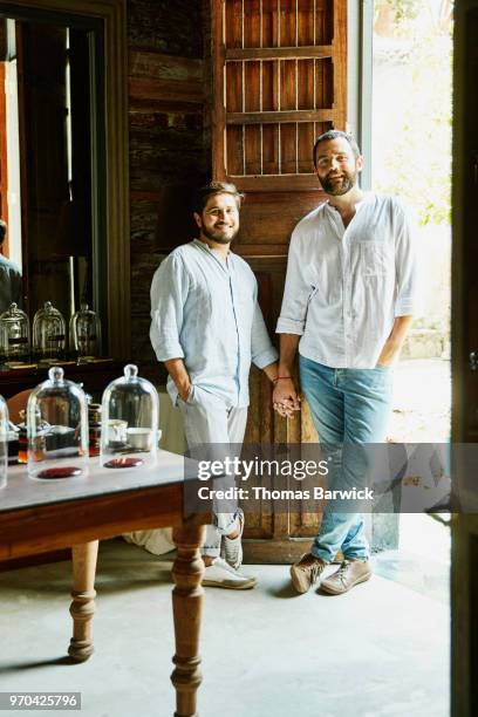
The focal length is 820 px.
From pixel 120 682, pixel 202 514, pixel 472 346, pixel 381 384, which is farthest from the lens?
pixel 381 384

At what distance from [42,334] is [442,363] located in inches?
135

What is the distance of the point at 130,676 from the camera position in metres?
2.80

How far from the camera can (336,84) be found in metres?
3.79

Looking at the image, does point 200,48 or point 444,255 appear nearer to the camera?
point 200,48

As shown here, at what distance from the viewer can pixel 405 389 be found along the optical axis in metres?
6.25

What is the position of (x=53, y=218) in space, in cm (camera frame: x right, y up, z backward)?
(-104, 79, -462)

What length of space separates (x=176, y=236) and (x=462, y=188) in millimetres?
2803

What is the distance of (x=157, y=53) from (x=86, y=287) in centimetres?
136

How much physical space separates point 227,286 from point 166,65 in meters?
1.63

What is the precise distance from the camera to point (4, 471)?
83.0 inches

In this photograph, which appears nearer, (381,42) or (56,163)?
(56,163)

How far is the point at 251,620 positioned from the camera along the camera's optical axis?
3.30m

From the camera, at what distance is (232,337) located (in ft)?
12.2

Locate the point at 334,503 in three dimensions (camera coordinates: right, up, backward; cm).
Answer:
(42, -64, -365)

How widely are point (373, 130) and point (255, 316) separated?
1.12 metres

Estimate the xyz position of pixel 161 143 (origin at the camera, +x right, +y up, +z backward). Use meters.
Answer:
(-0.44, 1.21, -4.64)

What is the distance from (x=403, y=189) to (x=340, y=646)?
13.4ft

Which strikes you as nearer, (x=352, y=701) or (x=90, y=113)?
(x=352, y=701)

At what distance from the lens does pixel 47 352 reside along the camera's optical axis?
4340 mm

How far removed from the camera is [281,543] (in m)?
4.01

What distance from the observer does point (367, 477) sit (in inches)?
144

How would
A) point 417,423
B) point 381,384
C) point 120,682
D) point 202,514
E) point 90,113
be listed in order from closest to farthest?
point 202,514 → point 120,682 → point 381,384 → point 90,113 → point 417,423
